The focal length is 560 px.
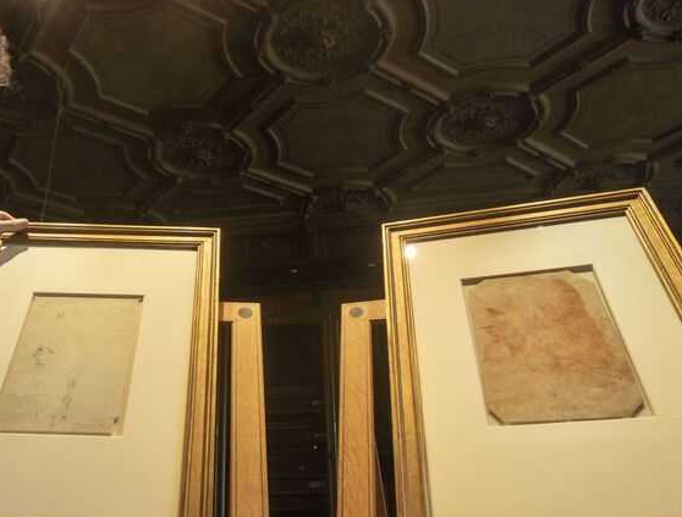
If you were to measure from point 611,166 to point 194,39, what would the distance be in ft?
14.6

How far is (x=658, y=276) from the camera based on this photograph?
3.76 ft

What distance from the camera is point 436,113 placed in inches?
209

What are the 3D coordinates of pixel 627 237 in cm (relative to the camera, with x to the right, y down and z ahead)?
(61, -5, 123)

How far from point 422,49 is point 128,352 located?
4140 mm

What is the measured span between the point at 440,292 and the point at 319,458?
15.7 ft

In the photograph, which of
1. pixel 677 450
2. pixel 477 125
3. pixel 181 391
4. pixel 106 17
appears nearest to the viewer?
pixel 677 450

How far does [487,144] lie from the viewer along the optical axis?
18.8ft

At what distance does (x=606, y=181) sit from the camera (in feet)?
20.6

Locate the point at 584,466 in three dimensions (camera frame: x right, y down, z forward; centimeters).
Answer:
(39, 33, 94)

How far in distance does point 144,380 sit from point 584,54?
4864mm

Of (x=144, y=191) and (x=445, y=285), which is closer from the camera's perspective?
(x=445, y=285)

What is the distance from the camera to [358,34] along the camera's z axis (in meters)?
4.49

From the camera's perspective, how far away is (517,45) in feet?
15.5

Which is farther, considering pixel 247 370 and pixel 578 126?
pixel 578 126

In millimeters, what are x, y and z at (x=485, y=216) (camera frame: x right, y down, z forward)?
(337, -100, 1336)

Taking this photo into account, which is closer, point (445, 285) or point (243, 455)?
point (243, 455)

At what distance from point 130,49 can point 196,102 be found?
30.0 inches

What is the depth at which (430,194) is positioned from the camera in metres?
6.47

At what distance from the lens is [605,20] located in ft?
14.9

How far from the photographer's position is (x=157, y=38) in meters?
4.39

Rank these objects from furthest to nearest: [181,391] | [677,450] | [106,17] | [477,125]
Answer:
[477,125]
[106,17]
[181,391]
[677,450]

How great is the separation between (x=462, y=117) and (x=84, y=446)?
16.3ft
